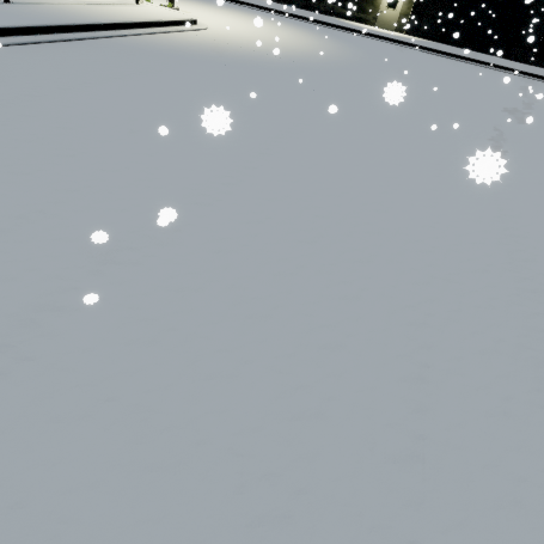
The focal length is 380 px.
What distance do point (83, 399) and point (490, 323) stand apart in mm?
3428

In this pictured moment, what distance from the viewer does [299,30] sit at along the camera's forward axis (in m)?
19.1

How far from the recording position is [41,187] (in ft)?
13.7

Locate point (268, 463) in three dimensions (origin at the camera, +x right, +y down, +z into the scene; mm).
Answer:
(-13, 1110, 2329)

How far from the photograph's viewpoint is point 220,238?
3.96 meters

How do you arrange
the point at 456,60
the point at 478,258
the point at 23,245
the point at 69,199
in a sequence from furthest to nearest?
the point at 456,60 > the point at 478,258 > the point at 69,199 > the point at 23,245

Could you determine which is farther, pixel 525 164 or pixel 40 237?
pixel 525 164

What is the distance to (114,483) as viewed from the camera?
7.04ft

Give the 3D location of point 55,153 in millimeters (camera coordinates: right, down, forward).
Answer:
(-2673, -1487, 4818)

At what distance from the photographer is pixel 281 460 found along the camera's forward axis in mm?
2347

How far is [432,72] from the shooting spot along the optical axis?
614 inches

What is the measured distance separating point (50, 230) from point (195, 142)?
2.73 metres

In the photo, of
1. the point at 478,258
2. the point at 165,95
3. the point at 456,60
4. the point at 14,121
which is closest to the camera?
the point at 478,258

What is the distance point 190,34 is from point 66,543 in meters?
14.6

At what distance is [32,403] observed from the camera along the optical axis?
241 cm

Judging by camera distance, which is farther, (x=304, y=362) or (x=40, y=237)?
(x=40, y=237)

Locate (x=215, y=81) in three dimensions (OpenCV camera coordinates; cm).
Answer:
(-128, -441, 863)

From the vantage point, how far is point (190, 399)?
2.57 metres

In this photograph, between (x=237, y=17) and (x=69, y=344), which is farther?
(x=237, y=17)

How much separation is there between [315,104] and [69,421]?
8.07 m

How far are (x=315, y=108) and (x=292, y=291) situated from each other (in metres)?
6.21

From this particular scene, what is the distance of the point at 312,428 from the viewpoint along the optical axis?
8.27 ft

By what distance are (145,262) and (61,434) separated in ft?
5.13
